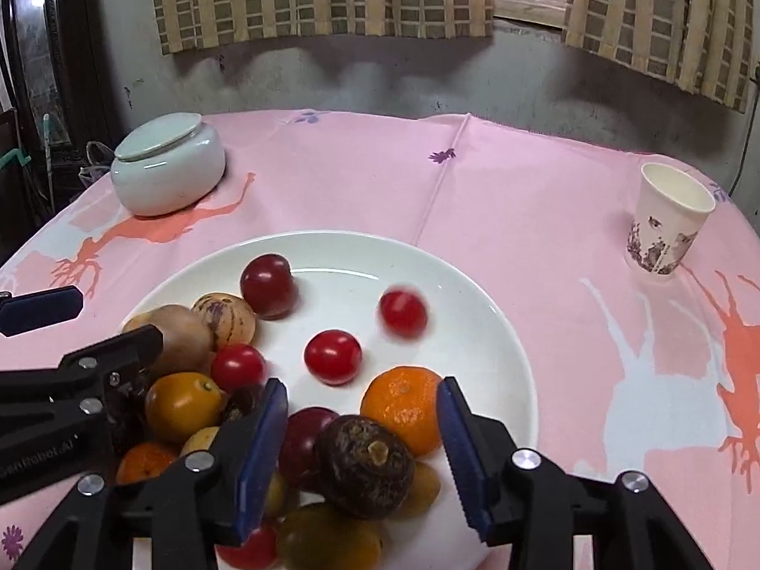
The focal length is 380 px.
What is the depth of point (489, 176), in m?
0.36
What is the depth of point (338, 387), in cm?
21.5
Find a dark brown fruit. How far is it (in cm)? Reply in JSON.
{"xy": [366, 467], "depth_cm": 13.0}
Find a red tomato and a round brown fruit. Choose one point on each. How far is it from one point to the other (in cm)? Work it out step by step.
Red tomato: at (403, 314), depth ~ 22.5 cm
Round brown fruit: at (183, 330), depth ~ 18.6 cm
Difference in the image plane ~ 11.9 cm
Depth difference = 22.5 - 18.6 = 3.9 cm
Total distance = sqrt(difference in the image plane**2 + depth difference**2) = sqrt(11.9**2 + 3.9**2) = 12.5 cm
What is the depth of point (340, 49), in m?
0.83
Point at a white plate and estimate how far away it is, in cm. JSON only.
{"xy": [499, 333], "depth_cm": 20.7}
